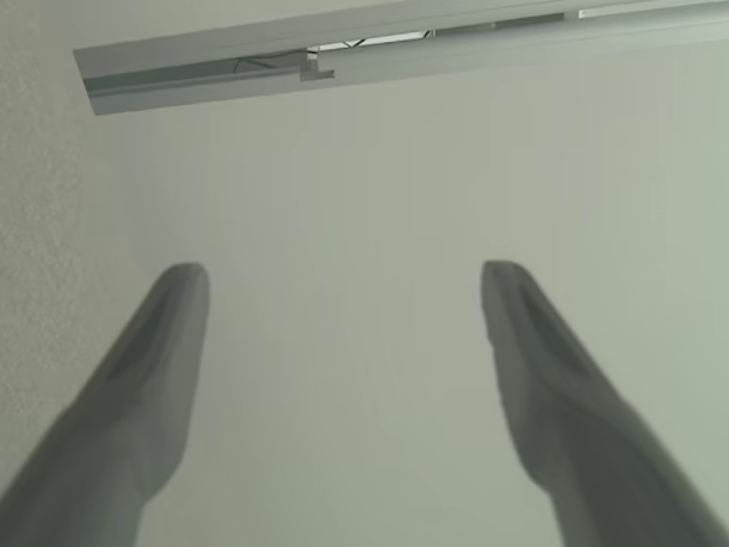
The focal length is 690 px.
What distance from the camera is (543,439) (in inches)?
3.29

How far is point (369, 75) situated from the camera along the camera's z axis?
706mm

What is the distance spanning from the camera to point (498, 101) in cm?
73.1

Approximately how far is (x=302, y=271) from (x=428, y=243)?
0.154 metres

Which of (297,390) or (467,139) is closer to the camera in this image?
(467,139)

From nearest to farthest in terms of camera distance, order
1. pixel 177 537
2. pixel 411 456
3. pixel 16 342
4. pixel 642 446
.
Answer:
pixel 642 446 < pixel 16 342 < pixel 177 537 < pixel 411 456

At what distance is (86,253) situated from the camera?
1.161 feet

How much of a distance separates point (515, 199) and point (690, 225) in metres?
0.223

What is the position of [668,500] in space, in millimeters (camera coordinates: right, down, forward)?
(30, 22, 69)

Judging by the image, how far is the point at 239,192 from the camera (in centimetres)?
76.4

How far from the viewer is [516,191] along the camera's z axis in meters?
0.789

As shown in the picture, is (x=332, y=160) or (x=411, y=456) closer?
(x=332, y=160)

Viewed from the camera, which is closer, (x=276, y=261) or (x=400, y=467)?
(x=276, y=261)

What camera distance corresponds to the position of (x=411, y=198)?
78.5 cm

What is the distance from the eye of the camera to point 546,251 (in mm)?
834

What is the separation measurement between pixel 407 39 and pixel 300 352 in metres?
0.410

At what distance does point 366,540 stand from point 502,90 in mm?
717

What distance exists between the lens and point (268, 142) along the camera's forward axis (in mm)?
735

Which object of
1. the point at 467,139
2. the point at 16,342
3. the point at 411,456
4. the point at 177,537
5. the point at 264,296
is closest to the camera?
the point at 16,342

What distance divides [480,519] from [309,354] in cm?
41.4

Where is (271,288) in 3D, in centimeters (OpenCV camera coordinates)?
(-11.2, 1.8, 83.2)

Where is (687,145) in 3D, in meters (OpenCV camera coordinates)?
(0.366, -0.145, 0.772)

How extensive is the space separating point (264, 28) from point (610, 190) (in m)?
0.431
